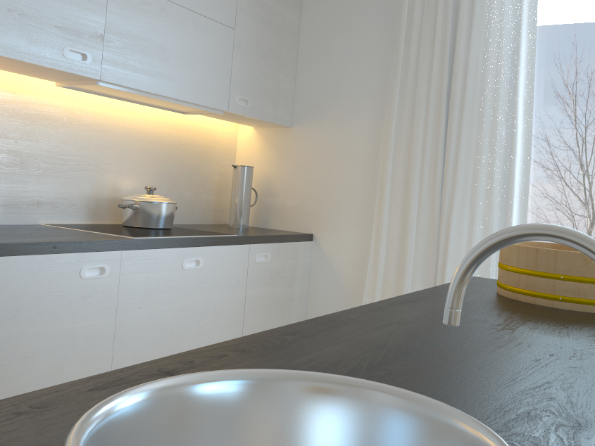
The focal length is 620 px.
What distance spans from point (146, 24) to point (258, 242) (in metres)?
1.14

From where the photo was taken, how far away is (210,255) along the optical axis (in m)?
2.77

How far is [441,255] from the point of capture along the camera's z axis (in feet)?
9.87

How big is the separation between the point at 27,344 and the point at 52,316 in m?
0.11

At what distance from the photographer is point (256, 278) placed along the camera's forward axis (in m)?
3.09

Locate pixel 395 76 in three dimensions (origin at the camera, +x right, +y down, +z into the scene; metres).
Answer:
(0.51, -0.76, 3.18)

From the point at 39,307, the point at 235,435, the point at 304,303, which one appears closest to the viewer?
the point at 235,435

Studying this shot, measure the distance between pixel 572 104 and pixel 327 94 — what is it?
1284 millimetres

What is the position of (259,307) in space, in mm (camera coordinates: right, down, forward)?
(-188, 418, 3135)

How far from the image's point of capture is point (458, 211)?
2.97 meters

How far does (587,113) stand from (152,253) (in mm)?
2056

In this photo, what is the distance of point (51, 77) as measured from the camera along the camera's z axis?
2.42m

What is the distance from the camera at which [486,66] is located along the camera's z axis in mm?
2916

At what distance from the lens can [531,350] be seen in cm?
102

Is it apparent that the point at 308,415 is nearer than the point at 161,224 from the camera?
Yes

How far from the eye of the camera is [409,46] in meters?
3.15

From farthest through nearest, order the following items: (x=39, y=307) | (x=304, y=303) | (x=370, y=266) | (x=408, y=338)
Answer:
1. (x=304, y=303)
2. (x=370, y=266)
3. (x=39, y=307)
4. (x=408, y=338)

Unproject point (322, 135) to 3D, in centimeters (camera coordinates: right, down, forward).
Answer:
(14, -49, 349)

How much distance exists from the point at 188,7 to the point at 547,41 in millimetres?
1718

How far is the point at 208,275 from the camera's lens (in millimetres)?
2768

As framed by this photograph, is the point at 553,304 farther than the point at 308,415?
Yes

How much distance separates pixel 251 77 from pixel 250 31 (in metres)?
0.24

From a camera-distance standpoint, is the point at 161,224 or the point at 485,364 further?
the point at 161,224
